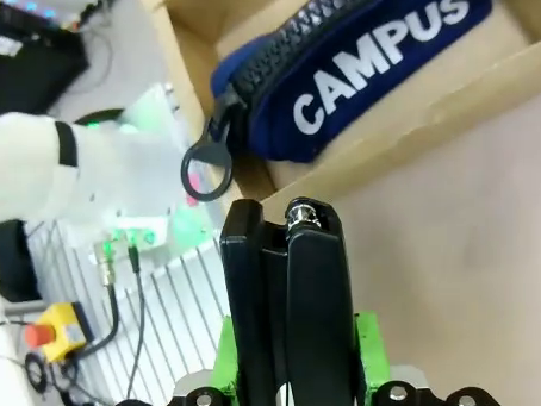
Input: is the point at (55, 4) behind the black stapler near (305, 286) depth-wise
Output: Yes.
Input: What's the range from the camera to the point at (275, 176) in inches?
Output: Maybe 13.4 inches.
Input: From where this photo was taken, how far away is the point at (32, 343) in inches?
Output: Estimated at 22.5 inches.
Input: Estimate the camera's range to the point at (174, 287). Use inches.
Output: It's roughly 22.2 inches from the lens.
Input: What's the distance to the point at (1, 16) from the camera position in inches?
Output: That's 57.0 inches.
